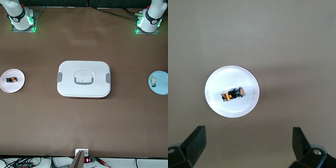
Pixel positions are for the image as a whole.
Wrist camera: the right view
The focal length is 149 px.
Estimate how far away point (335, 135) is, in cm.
57.9
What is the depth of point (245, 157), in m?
0.576
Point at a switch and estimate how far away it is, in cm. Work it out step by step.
Pixel: (232, 93)
Opposite edges: (222, 97), (243, 91)
Size in the image = √((243 - 222)² + (97 - 91)²) = 22 px
Actual size ≈ 7.2 cm
Depth = focal length · actual size / size in the image = 149 · 7.2 / 22 = 48.8 cm
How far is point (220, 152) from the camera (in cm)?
56.6
